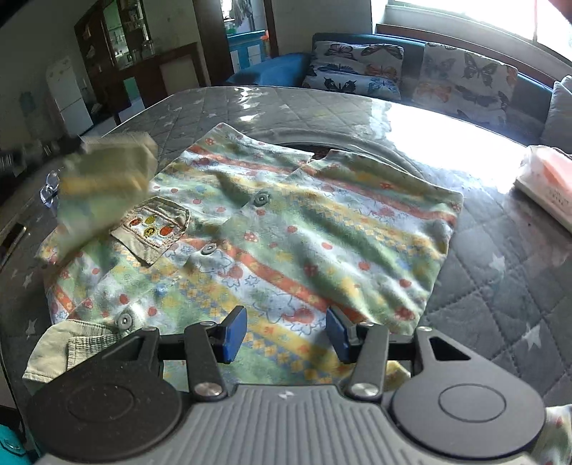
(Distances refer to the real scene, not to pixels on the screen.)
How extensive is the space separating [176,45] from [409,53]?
237.3 centimetres

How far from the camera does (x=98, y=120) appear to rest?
3.159m

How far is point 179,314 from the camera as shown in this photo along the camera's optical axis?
0.184 meters

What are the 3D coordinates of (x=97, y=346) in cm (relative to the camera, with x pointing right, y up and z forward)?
(-14.4, -7.6, 15.5)

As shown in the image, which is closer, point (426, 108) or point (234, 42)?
point (426, 108)

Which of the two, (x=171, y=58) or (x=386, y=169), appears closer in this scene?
(x=386, y=169)

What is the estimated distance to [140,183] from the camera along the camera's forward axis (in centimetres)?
23.8

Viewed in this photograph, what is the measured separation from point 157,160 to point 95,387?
1.304 feet

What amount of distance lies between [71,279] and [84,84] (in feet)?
15.684

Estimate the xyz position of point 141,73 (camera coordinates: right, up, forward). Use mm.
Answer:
(-1641, 1982, 2215)

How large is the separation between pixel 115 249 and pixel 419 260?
28.1 centimetres

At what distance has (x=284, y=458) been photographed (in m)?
0.037

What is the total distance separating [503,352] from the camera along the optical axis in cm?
13.4

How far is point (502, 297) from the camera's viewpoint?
0.531ft

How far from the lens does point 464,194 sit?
24.5 cm

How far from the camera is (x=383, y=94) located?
1.308 m

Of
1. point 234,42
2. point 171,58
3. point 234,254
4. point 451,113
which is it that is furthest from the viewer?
point 234,42

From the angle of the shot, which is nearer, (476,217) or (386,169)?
(476,217)

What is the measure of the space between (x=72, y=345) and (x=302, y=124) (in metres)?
0.408

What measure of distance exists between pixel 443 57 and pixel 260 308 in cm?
175.9

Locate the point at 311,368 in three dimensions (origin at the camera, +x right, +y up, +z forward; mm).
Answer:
(16, -75, 152)

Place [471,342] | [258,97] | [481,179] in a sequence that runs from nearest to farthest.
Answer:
1. [471,342]
2. [481,179]
3. [258,97]

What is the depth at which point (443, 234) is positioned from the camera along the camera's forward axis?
20.3 centimetres
